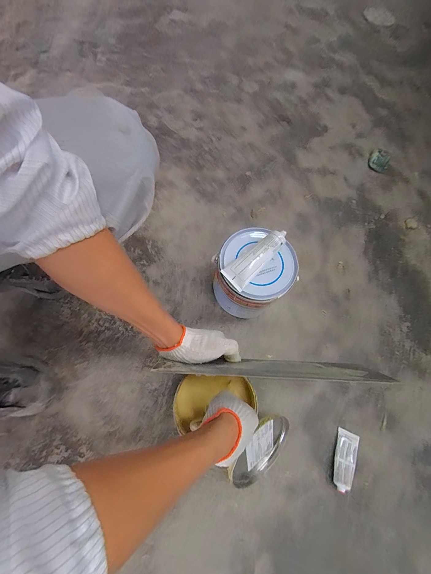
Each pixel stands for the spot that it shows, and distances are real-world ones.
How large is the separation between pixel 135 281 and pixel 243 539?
525 mm

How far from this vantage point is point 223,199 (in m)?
0.70

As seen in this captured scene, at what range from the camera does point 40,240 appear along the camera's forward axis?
0.24 m

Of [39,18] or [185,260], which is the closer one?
[185,260]

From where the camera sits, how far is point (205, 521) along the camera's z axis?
0.45 metres

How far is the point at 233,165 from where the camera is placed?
74.5 centimetres

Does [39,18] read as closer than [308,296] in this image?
No

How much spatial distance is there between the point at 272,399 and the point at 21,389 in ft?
1.69

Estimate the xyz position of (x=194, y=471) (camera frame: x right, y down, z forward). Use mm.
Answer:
(-21, 183, 233)

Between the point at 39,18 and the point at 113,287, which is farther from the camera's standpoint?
the point at 39,18

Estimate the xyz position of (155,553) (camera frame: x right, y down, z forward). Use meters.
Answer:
(-0.109, 0.486, 0.429)

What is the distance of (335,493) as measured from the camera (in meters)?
0.47

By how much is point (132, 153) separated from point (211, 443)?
0.34m

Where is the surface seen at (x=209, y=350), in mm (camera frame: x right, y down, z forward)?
(-9, 97, 358)

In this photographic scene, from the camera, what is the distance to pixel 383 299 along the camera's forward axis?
1.998 ft

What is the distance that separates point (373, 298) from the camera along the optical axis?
0.61 m

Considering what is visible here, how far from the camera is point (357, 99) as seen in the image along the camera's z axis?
0.83 meters

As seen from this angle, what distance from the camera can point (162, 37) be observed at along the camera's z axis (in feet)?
3.12

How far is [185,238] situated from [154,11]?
1111mm

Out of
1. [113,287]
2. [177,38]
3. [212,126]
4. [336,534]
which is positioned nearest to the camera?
[113,287]

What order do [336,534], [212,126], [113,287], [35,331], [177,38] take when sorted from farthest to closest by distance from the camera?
1. [177,38]
2. [212,126]
3. [35,331]
4. [336,534]
5. [113,287]

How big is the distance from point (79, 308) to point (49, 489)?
1.605 ft

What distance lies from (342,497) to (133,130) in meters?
0.71
